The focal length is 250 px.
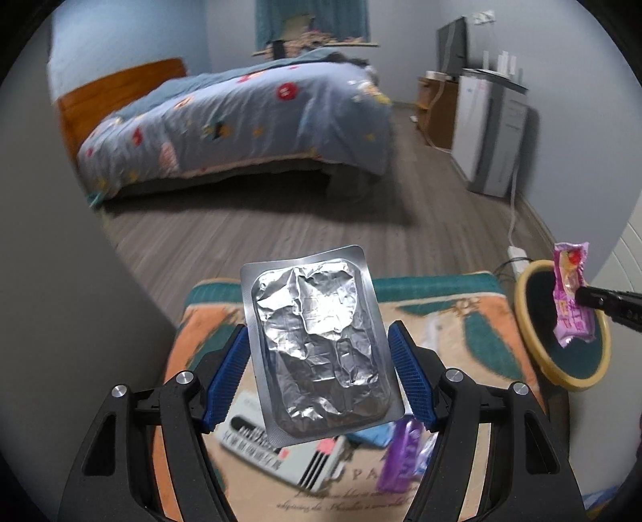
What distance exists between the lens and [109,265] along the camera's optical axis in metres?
0.293

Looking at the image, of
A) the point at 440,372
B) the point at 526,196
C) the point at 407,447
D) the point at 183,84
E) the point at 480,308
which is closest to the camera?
the point at 440,372

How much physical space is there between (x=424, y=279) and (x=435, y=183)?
91.7 cm

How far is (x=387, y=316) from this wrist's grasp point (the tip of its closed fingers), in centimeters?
20.9

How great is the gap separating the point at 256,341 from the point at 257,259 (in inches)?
26.33

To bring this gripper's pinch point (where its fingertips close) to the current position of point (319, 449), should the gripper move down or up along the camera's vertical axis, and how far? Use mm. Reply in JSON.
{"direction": "down", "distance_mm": 150}

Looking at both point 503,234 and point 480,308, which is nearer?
point 480,308

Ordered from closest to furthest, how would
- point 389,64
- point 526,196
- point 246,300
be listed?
point 246,300
point 526,196
point 389,64

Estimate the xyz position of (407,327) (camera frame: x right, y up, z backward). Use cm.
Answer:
(11.4, -8.3, -30.5)

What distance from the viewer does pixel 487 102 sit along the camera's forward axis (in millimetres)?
690

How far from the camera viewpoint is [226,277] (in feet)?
2.331

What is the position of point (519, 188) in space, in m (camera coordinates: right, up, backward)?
(0.966, 0.377, -0.879)

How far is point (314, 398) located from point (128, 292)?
1.368ft

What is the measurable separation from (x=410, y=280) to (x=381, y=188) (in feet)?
2.539

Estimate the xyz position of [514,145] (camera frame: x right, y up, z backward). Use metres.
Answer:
(0.881, 0.546, -0.769)

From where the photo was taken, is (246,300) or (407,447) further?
(407,447)

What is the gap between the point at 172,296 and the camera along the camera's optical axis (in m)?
0.668

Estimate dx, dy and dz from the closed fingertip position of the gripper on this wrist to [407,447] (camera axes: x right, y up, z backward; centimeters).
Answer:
(8.3, -14.2, -5.1)

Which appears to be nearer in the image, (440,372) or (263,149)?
(440,372)

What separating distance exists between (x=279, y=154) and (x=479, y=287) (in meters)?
0.762

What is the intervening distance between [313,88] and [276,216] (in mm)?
492

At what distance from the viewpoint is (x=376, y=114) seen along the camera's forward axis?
658mm

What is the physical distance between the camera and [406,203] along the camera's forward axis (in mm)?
933

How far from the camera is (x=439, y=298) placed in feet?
1.049

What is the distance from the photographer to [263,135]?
2.564 ft

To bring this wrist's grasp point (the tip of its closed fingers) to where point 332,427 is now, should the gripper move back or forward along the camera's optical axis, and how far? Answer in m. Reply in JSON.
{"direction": "back", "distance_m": 0.040}

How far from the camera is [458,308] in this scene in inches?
12.04
